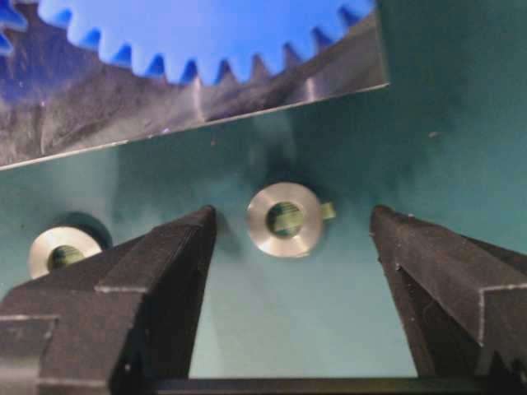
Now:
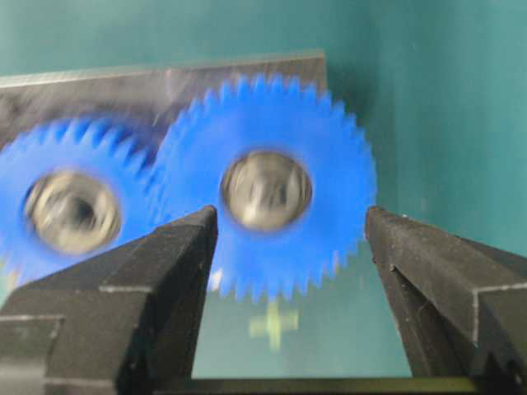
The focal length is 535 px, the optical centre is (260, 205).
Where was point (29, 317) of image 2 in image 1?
on the gripper
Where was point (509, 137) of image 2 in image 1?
out of view
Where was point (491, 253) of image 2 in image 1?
on the gripper
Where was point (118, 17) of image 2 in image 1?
out of view
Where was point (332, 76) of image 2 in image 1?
out of view
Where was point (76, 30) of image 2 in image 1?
out of view
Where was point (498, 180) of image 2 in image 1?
out of view
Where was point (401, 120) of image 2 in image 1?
out of view
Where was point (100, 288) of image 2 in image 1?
on the gripper
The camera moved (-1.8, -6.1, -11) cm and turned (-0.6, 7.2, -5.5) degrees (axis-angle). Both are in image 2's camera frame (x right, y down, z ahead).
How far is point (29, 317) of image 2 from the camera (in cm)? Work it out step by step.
Match in image 1: it moves with the camera, so can't triangulate
Depth ~ 7.9 cm
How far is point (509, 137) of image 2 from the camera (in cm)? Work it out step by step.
Match in image 1: out of view, so can't triangulate
Depth ~ 27.0 cm
